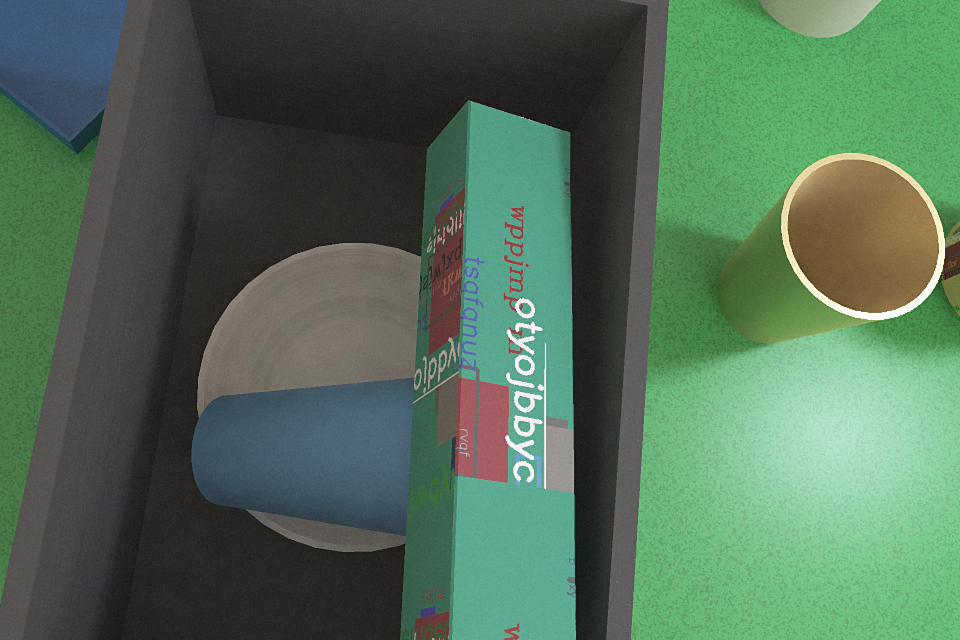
- Next: point <541, 260> or the cup seen at <839, 249>, which is closer to the camera?
[A] point <541, 260>
[B] the cup seen at <839, 249>
- [A] point <541, 260>
- What's the camera depth reading for point <178, 26>?
[A] 24.4cm
[B] 40.6cm
- [B] 40.6cm
- how far away is point <63, 546> from the camera in this shot
[A] 19.1cm
[B] 59.7cm
[C] 33.7cm
- [C] 33.7cm
- Say which is more distant from the camera: point <205, 506> or point <142, 164>.
[A] point <205, 506>
[B] point <142, 164>
- [A] point <205, 506>
- Check if point <261, 577> is closer to camera than point <667, 90>.
[A] No
[B] Yes
- [B] Yes
- Compute the norm of the vector from point <667, 90> to the cup seen at <839, 249>.
[A] 39.8cm
[B] 7.9cm
[C] 13.5cm
[D] 23.2cm
- [C] 13.5cm
- Distance from point <178, 26> to point <142, 164>?
[A] 10.7cm
[B] 6.8cm
- [B] 6.8cm
- Between point <63, 546> and point <541, 260>, how far is it?
[A] 38.5cm
[B] 19.5cm
[C] 76.0cm
[D] 9.9cm
- [B] 19.5cm
